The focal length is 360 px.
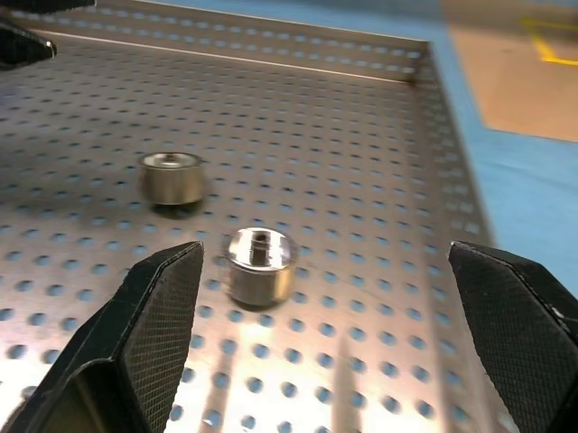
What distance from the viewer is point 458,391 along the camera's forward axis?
0.156 metres

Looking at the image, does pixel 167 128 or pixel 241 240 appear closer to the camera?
pixel 241 240

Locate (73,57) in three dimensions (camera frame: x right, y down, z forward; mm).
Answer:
(-189, -144, 311)

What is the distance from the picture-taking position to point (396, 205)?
22.8 cm

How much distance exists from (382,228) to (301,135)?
0.317ft

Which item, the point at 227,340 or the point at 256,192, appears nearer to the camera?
the point at 227,340

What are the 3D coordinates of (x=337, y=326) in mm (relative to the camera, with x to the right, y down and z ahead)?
(25, 53, 175)

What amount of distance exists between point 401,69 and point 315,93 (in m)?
0.089

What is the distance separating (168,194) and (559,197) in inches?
9.79

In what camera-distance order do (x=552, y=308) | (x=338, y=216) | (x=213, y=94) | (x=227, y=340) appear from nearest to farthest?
(x=552, y=308), (x=227, y=340), (x=338, y=216), (x=213, y=94)

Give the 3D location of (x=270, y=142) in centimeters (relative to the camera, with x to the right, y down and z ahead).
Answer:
(-1.2, -5.6, 25.9)

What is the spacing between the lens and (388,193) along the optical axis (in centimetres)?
23.5

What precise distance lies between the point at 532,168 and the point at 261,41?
0.246 metres

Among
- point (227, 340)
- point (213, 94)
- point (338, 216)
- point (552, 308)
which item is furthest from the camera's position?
point (213, 94)

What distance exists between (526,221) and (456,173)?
5.0 centimetres

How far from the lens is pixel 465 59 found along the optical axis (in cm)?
35.6

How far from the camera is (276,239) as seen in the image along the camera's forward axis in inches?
7.07

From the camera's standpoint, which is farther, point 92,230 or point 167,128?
point 167,128

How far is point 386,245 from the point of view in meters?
0.208

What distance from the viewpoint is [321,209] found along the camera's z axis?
0.223m

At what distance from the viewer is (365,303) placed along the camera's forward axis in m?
0.184

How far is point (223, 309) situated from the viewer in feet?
0.573

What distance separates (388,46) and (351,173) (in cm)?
15.2
